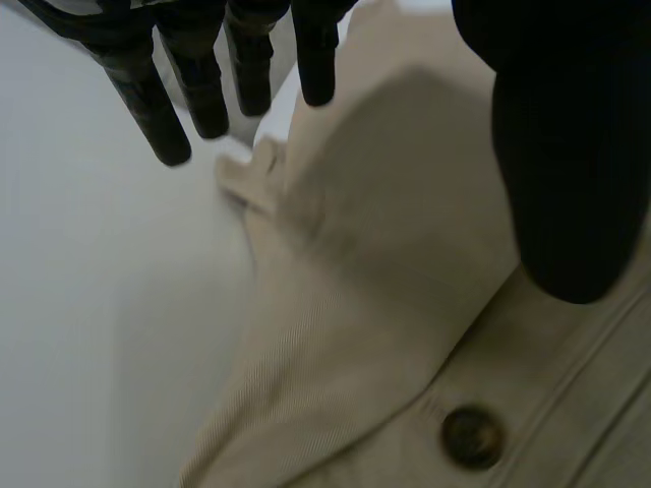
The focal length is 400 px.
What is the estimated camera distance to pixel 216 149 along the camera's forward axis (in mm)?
451

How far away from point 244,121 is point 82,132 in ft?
0.919

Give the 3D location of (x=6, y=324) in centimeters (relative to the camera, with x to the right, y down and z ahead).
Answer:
(-17.9, 4.3, 22.1)

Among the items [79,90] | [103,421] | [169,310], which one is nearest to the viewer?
[103,421]

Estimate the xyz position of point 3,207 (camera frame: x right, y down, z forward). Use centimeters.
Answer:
(-21.2, -2.6, 25.9)

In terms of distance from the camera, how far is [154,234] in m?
0.298

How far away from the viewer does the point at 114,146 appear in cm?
33.6

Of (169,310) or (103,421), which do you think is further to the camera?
(169,310)

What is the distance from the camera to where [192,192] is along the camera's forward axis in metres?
0.344

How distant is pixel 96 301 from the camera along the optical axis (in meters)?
0.249

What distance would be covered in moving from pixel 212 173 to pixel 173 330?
7.10 inches

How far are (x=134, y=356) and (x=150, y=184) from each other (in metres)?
0.148

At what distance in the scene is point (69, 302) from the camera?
0.794 feet

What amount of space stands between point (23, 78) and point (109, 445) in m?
0.318

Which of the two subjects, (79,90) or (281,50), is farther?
(281,50)

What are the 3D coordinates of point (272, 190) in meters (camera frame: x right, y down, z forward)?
(-0.041, -0.043, 0.301)

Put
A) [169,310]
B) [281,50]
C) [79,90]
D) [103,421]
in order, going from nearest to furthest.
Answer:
[103,421], [169,310], [79,90], [281,50]

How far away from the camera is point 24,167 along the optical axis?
282mm

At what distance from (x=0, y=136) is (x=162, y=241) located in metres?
0.137

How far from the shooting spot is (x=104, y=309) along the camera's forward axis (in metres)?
0.248

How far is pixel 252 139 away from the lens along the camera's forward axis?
590 millimetres

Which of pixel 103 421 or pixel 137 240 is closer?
pixel 103 421

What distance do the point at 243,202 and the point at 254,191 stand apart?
57 mm
